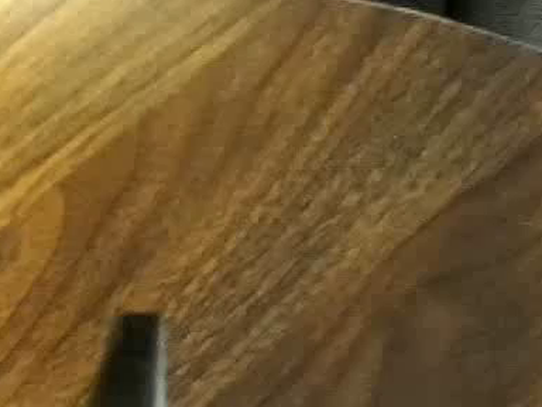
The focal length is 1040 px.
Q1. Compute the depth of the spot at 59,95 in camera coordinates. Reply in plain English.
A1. Relative to the camera, the spot at 59,95 sits at a depth of 26.2 cm.

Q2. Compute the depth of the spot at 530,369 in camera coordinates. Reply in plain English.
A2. Relative to the camera, the spot at 530,369 sits at a depth of 31.8 cm.

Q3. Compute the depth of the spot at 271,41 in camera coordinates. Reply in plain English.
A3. Relative to the camera, the spot at 271,41 sits at a depth of 27.4 cm.

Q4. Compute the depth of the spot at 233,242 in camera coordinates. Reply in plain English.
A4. Relative to the camera, the spot at 233,242 sits at a depth of 28.3 cm.

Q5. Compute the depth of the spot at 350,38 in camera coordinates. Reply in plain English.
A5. Relative to the camera, the spot at 350,38 sits at a depth of 28.0 cm.

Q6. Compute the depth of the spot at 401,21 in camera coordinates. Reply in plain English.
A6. Relative to the camera, the spot at 401,21 sits at a depth of 28.3 cm.

